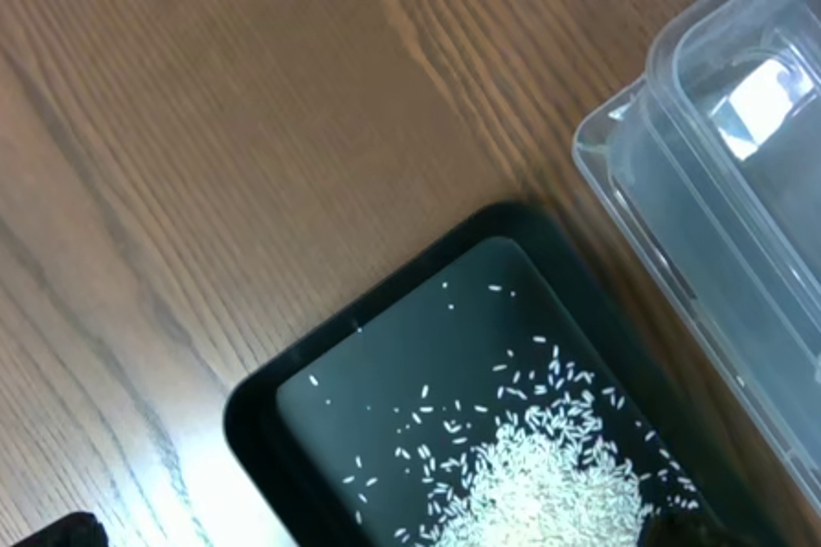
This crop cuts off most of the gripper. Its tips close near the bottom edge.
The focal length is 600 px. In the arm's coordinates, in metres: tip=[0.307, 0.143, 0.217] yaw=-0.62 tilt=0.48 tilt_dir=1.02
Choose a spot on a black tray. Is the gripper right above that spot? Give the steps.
Black tray: at (425, 333)
Where the gripper would land: (381, 405)
Error right in the image ≈ 0.024 m
Error up in the image ≈ 0.039 m
Image right, in the arm's axes = (cos(yaw), sin(yaw)) = (cos(-0.62), sin(-0.62)) = (0.814, -0.581)
Image up, in the arm's axes = (-sin(yaw), cos(yaw)) = (0.581, 0.814)
Move = error right × image right + error up × image up = 0.024 × (0.814, -0.581) + 0.039 × (0.581, 0.814) = (0.042, 0.018) m
Target = tip + move = (0.307, 0.143) + (0.042, 0.018) = (0.349, 0.161) m
Length of the move = √(0.042² + 0.018²) = 0.046 m
Lined up (within 0.02 m)? 0.046 ≥ 0.02, so no
